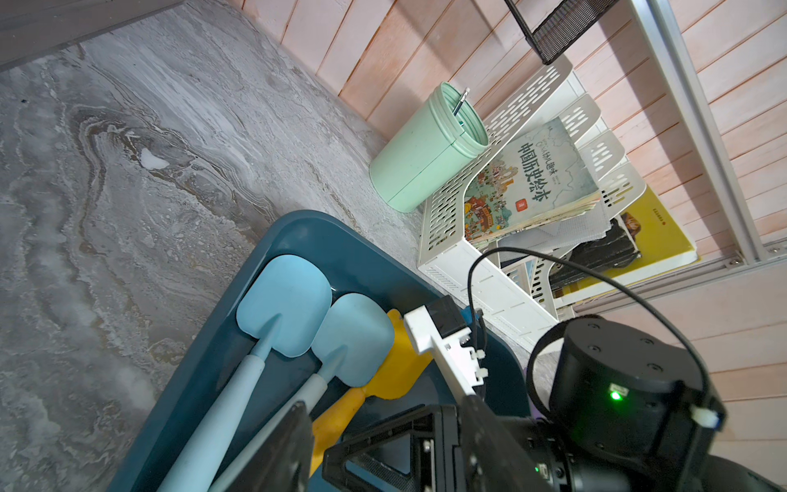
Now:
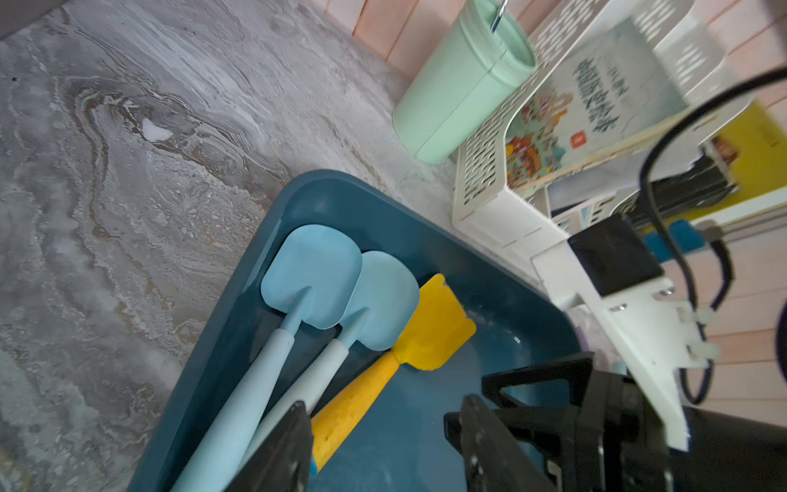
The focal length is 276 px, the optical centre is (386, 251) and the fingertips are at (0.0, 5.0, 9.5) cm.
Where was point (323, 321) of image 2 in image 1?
[291, 349]
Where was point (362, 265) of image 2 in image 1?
[331, 298]
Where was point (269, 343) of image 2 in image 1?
[240, 368]
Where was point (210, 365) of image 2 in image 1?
[190, 385]
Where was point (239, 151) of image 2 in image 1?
[230, 186]
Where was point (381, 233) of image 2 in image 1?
[355, 271]
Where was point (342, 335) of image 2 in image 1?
[322, 370]
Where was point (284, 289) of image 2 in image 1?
[258, 315]
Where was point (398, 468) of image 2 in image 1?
out of view
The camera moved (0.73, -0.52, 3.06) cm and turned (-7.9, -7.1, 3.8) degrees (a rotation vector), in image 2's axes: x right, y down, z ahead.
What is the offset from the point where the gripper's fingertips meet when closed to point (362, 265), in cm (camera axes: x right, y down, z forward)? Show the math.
In image 1: (331, 298)
Lens distortion: small
With the camera's turn undone = (331, 298) rotated by (7.9, 7.1, -3.8) degrees = (368, 261)
Shift in x = 368 - 362 = 6 px, too small to triangulate
Depth ≈ 25.6 cm
Right of the camera = (x - centre x) · depth / focal length = (362 - 386) · 25.6 / 276 = -2.2 cm
Down from the camera = (y - centre y) · depth / focal length = (265 - 251) · 25.6 / 276 = 1.3 cm
From the fingertips = (right, down, depth) - fingertips = (-2.2, 1.3, 25.6) - (0.0, 5.0, 9.5) = (-2.2, -3.7, 16.1) cm
Would the fingertips close on that exact spot? no
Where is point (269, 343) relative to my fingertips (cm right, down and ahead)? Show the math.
In image 1: (240, 368)
Lens distortion: small
With the camera's turn undone = (240, 368) rotated by (7.9, 7.1, -3.8) degrees = (293, 328)
Shift in x = 293 - 269 = 24 px
Pixels from centre = 293 - 386 = -93 px
Depth = (focal length · move right - pixels from centre · move ahead) / shift = (276 · 0.73 - (-93) · 3.06) / 24 = (201.48 - (-284.58)) / 24 = 486.06 / 24 = 20.3 cm
Right of the camera ≈ -8.6 cm
Down from the camera ≈ 6.3 cm
From the fingertips = (right, down, depth) - fingertips = (-8.6, 6.3, 20.3) - (0.0, 5.0, 9.5) = (-8.6, 1.3, 10.8) cm
Would the fingertips close on that exact spot? no
